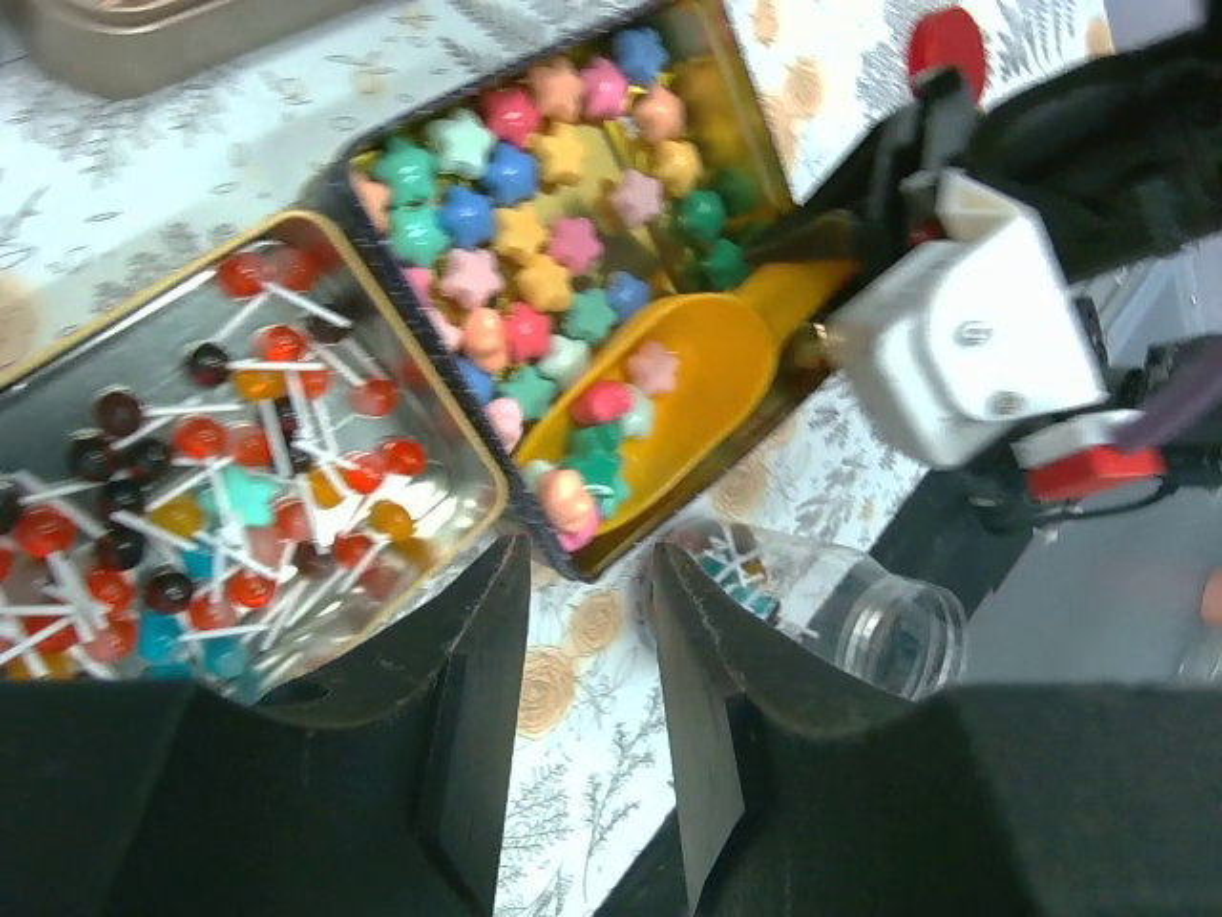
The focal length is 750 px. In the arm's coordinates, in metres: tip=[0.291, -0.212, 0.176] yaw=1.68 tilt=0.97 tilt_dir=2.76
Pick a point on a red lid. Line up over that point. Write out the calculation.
Red lid: at (948, 39)
Where the gripper would land: (367, 494)
Gap right in the image ≈ 0.336 m
Gap up in the image ≈ 0.246 m
Image right, in the arm's axes = (cos(yaw), sin(yaw)) = (cos(1.68), sin(1.68)) = (-0.109, 0.994)
Image up, in the arm's axes = (-sin(yaw), cos(yaw)) = (-0.994, -0.109)
Move = gap right × image right + gap up × image up = 0.336 × (-0.109, 0.994) + 0.246 × (-0.994, -0.109) = (-0.281, 0.307) m
Goal = tip + move = (0.291, -0.212) + (-0.281, 0.307) = (0.010, 0.095) m
Length of the move = √((-0.281)² + 0.307²) = 0.416 m
Lined up to begin with (within 0.02 m)? 0.416 ≥ 0.02, so no
